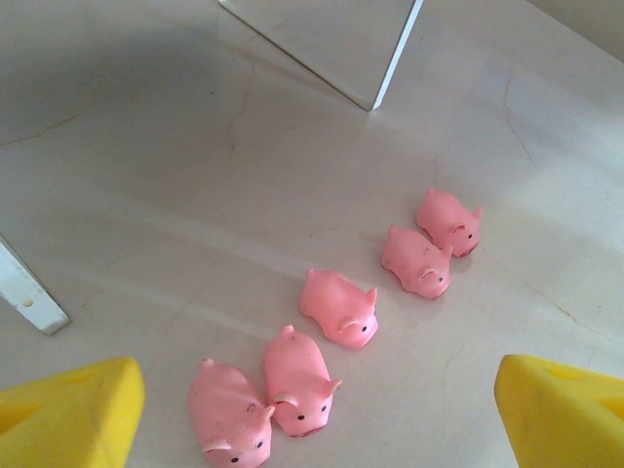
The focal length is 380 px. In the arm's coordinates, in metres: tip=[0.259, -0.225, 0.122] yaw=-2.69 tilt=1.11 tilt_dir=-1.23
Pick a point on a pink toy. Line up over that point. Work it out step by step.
Pink toy: at (230, 416)
Where the gripper would land: (273, 438)
Error right in the picture ≈ -0.019 m
Error up in the picture ≈ 0.006 m
Picture right, in the arm's axes = (cos(yaw), sin(yaw)) = (cos(-2.69), sin(-2.69)) = (-0.900, -0.436)
Picture up, in the arm's axes = (-sin(yaw), cos(yaw)) = (0.436, -0.900)
Move = error right * picture right + error up * picture up = -0.019 * (-0.900, -0.436) + 0.006 * (0.436, -0.900) = (0.020, 0.003) m
Target = tip + move = (0.259, -0.225) + (0.020, 0.003) = (0.279, -0.222) m
Distance to move = sqrt(0.020^2 + 0.003^2) = 0.02022 m
Lined up to begin with (within 0.02 m)? 0.02022 >= 0.02, so no
